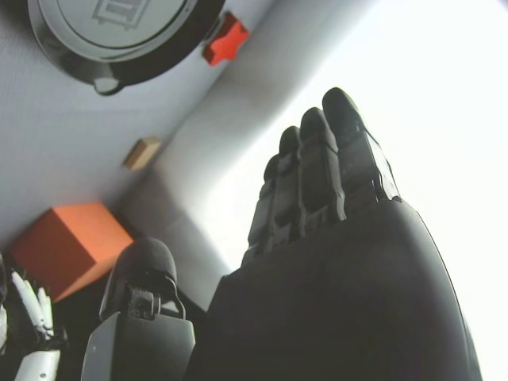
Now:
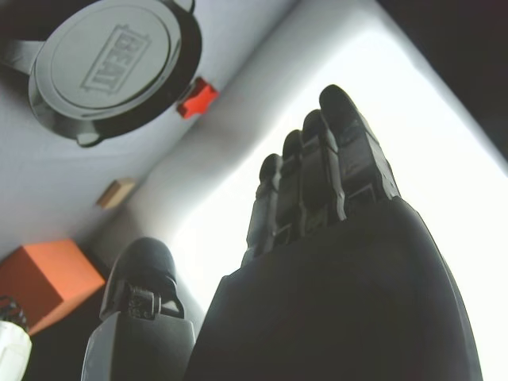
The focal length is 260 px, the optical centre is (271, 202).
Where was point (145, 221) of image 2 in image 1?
[174, 185]
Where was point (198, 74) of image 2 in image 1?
[226, 7]
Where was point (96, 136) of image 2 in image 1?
[115, 82]
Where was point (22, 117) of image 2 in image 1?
[30, 57]
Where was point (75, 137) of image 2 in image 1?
[93, 82]
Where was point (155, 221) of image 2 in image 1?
[184, 186]
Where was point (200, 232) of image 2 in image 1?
[229, 196]
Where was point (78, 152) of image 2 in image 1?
[98, 103]
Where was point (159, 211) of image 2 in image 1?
[187, 174]
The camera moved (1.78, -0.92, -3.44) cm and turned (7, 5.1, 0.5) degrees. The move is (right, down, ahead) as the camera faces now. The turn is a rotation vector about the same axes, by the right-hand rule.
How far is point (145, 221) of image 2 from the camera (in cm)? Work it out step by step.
Match in image 1: (174, 185)
Lens distortion: small
With the camera's turn undone = (174, 185) rotated by (-7, -5.1, -0.5) degrees = (147, 218)
Disparity in y = 218 - 221 = -3 px, too small to triangulate
Estimated depth ≈ 49.6 cm
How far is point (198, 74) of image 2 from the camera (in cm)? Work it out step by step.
Match in image 1: (226, 7)
Lens distortion: small
With the camera's turn undone = (226, 7) rotated by (-7, -5.1, -0.5) degrees = (205, 50)
Disparity in y = 50 - 74 = -24 px
Pixels from centre = 50 - 202 = -152 px
Depth = (focal length × move down - pixels from centre × move ahead) / disparity = (260 × (-0.92) - (-152) × (-3.44)) / (-24) = (-239.2 - 522.88) / (-24) = -762.08 / (-24) = 31.8 cm
